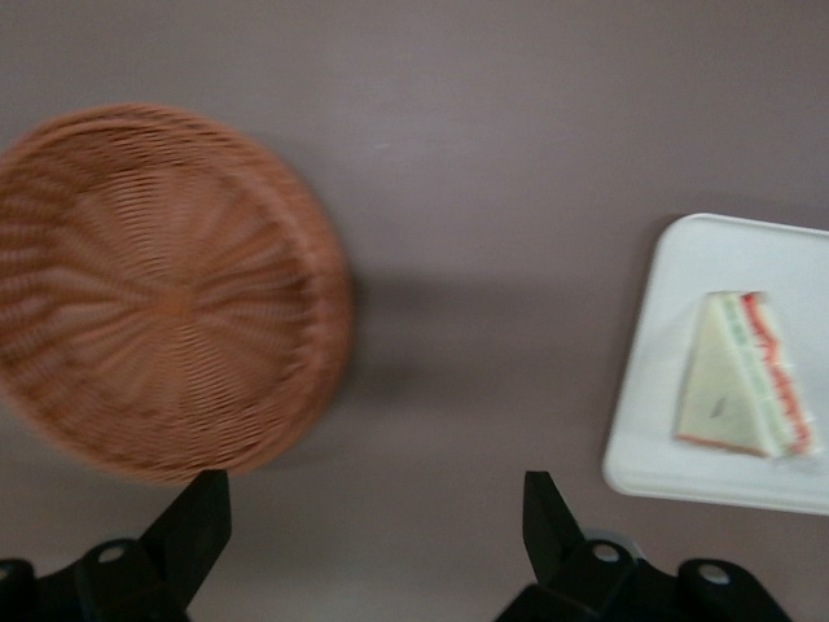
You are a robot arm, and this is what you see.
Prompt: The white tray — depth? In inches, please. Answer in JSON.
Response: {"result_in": 17.1}

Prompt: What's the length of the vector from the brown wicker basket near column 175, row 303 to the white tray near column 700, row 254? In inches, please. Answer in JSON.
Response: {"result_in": 17.7}

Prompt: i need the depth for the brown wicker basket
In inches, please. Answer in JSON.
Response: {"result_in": 16.5}

